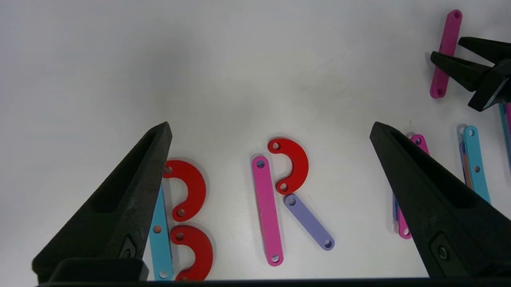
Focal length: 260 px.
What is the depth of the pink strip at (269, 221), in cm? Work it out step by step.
True size ~ 13.3 cm
Edge pixels: (259, 156), (276, 265)
Size in pixels = sqrt((276 - 259)**2 + (265 - 156)**2) = 110 px
Depth = focal length * true size / size in pixels = 260 * 13.3 / 110 = 31.4 cm
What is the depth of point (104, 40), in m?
0.296
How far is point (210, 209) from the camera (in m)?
0.303
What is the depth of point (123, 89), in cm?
29.6
